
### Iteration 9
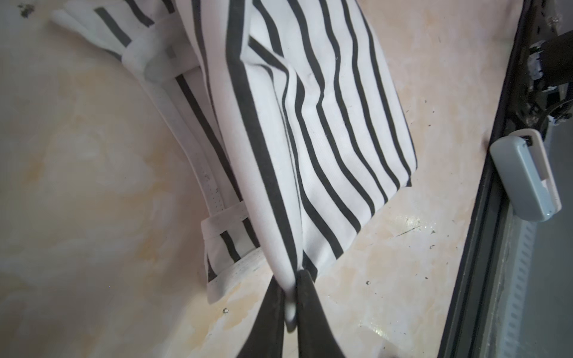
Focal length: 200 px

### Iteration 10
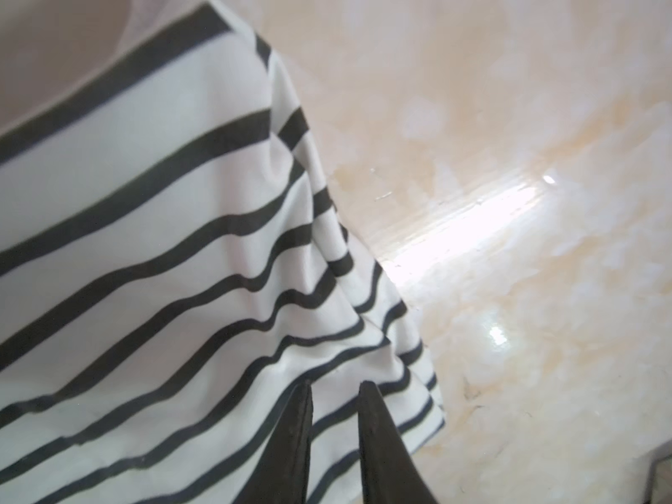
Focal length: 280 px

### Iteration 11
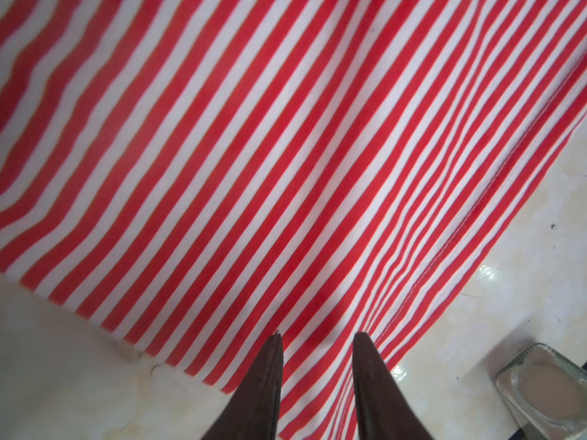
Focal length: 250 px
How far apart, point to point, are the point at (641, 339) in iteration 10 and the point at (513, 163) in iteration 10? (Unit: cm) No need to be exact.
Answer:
15 cm
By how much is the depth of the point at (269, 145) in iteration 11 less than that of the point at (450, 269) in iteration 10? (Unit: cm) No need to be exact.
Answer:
3 cm
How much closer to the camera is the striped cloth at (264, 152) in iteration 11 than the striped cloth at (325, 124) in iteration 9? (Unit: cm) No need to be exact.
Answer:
7 cm
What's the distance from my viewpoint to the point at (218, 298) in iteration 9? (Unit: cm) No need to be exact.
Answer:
13 cm
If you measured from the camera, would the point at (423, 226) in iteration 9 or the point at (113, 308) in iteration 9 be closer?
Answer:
the point at (113, 308) in iteration 9
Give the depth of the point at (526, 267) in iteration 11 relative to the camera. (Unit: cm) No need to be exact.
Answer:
14 cm
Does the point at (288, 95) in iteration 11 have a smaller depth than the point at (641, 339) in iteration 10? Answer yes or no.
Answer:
yes
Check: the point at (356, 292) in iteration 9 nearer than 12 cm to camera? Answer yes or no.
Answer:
no
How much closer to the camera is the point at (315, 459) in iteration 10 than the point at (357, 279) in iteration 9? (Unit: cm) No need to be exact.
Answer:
6 cm
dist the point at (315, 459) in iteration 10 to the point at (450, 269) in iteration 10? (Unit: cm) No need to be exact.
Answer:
10 cm
